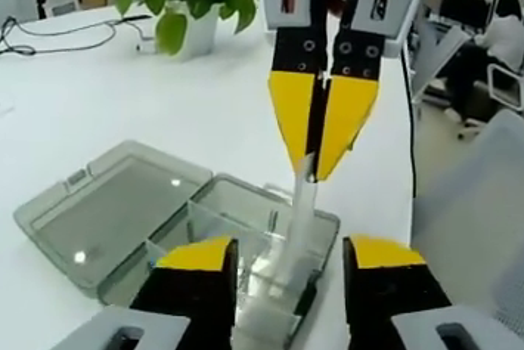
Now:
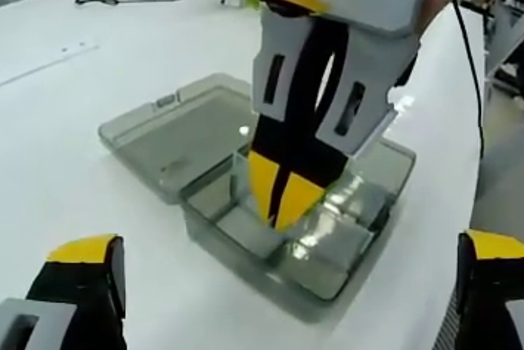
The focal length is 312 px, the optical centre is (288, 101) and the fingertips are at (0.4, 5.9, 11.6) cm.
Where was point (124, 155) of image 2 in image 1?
[41, 243]
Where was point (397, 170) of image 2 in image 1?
[322, 237]
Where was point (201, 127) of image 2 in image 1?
[115, 206]
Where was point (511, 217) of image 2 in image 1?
[450, 259]
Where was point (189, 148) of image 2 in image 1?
[104, 232]
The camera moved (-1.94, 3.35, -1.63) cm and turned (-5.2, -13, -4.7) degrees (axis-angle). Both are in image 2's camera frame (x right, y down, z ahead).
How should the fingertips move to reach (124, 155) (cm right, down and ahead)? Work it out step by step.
In image 1: (41, 243)
Lens distortion: too large to triangulate
Depth by eye ≈ 22.2 cm
Right of the camera ≈ -13.0 cm
Down from the camera ≈ 4.3 cm
From the fingertips = (right, down, depth) - fingertips = (-13.0, 4.3, 22.2) - (0.4, 5.9, 11.6) = (-13.4, -1.6, 10.6) cm
Between the fingers? no
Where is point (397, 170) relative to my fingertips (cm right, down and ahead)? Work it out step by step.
In image 1: (322, 237)
Lens distortion: too large to triangulate
Depth by eye ≈ 25.4 cm
Right of the camera ≈ 9.5 cm
Down from the camera ≈ 6.0 cm
From the fingertips = (right, down, depth) - fingertips = (9.5, 6.0, 25.4) - (0.4, 5.9, 11.6) = (9.1, 0.1, 13.8) cm
Between the fingers? no
